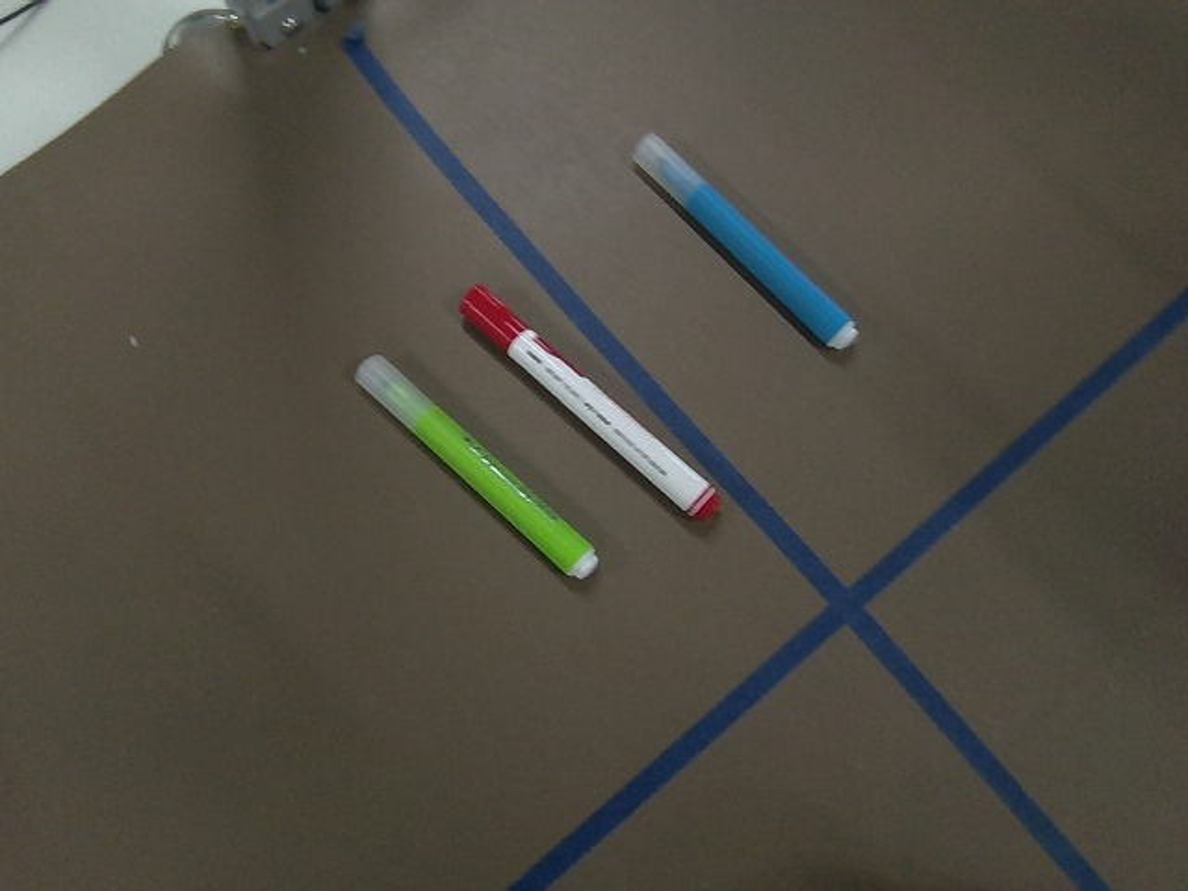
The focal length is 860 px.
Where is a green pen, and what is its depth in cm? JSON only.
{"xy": [390, 388], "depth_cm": 37.7}
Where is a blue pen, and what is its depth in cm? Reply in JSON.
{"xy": [702, 203], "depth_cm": 38.9}
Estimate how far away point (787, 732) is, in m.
0.352
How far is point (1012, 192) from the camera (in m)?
0.403
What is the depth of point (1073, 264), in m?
0.396
